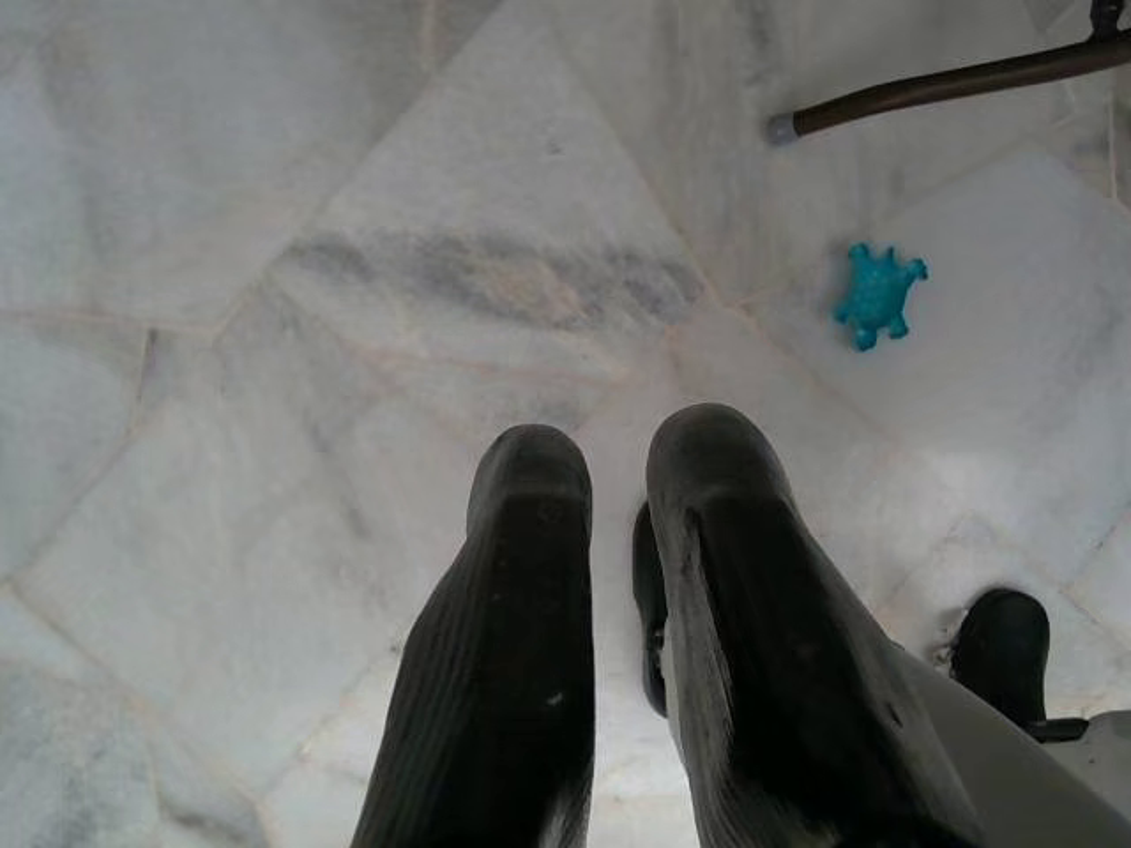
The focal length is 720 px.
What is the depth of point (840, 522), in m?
0.636
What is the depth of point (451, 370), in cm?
65.5
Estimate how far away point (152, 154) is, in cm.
67.8
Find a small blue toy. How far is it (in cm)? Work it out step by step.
Location: (880, 281)
Edges: (866, 348), (892, 247)
Apparent size = sqrt((892 - 866)^2 + (348 - 247)^2) = 104 px
Real size: about 9.0 cm
Depth = focal length * real size / apparent size = 720 * 9.0 / 104 = 62.3 cm
